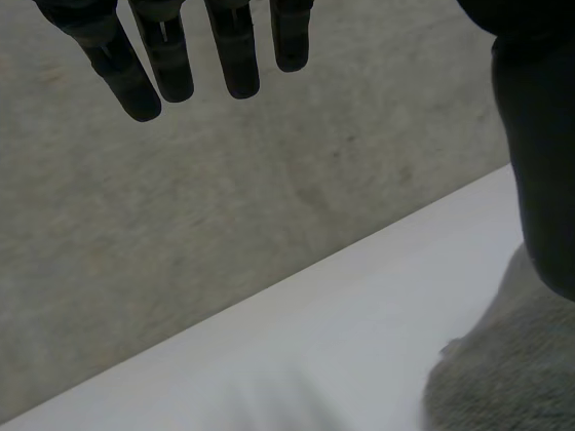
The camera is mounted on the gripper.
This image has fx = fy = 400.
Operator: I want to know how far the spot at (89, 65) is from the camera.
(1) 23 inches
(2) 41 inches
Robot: (1)
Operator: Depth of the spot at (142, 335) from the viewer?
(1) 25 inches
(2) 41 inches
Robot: (1)
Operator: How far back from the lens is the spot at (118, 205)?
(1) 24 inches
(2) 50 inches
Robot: (1)
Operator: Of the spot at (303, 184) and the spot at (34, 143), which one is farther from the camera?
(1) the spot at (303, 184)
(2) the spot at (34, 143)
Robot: (1)
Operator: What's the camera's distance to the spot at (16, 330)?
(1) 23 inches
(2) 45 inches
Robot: (1)
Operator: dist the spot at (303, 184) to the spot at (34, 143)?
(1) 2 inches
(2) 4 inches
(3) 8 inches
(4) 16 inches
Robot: (4)
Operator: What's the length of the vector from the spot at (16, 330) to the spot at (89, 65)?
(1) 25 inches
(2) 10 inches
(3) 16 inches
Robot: (3)
